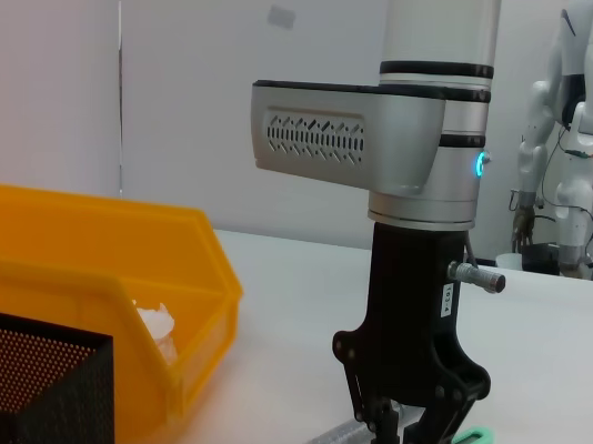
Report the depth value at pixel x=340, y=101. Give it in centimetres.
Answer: About 28.5 centimetres
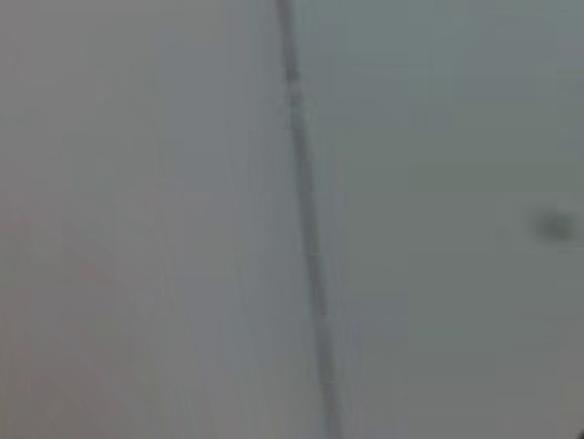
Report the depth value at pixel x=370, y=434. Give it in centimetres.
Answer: About 95.0 centimetres
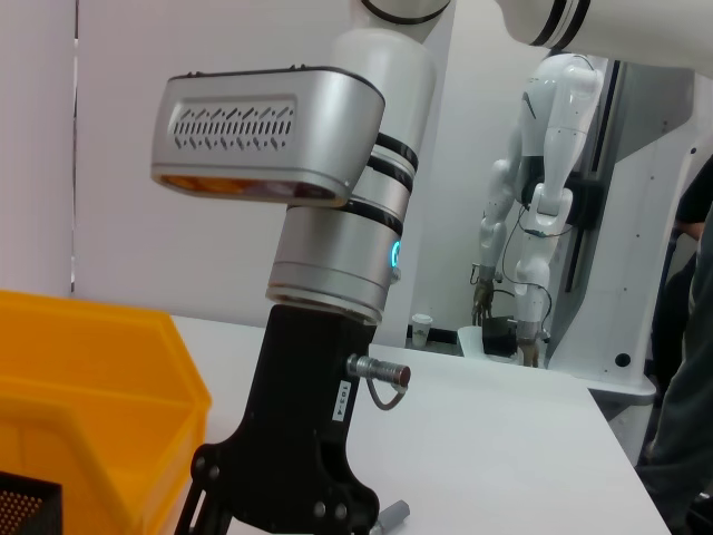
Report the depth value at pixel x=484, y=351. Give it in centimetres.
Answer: About 218.9 centimetres
